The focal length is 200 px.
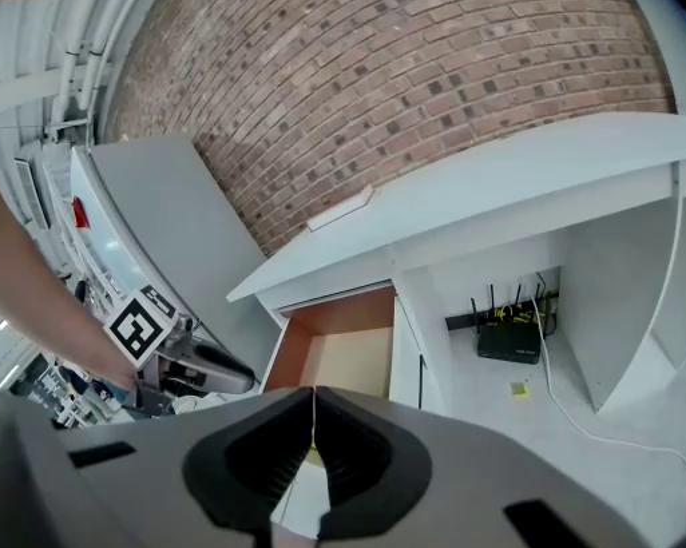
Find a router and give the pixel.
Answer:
(512, 337)

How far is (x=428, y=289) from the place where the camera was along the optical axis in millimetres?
589

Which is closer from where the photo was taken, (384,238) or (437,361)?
(384,238)

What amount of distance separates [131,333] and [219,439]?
0.21 meters

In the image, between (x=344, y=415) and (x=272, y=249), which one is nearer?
(x=344, y=415)

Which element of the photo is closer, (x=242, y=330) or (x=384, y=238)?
(x=384, y=238)

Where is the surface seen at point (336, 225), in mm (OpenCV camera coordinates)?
(-14, -111, 455)

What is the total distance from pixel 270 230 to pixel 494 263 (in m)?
0.99

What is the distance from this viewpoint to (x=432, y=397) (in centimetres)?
41.8

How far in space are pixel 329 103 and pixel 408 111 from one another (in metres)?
0.28

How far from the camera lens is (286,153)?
0.77 m

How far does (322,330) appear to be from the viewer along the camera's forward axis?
50.9 cm

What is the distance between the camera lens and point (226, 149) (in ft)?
2.68

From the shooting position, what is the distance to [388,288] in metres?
0.35

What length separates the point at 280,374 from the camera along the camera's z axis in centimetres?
41.4

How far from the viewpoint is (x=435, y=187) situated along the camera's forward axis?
0.32 metres

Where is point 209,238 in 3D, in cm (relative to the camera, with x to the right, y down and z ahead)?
(-56.4, -16.2, 75.3)

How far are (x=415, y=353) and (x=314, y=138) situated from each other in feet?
2.64
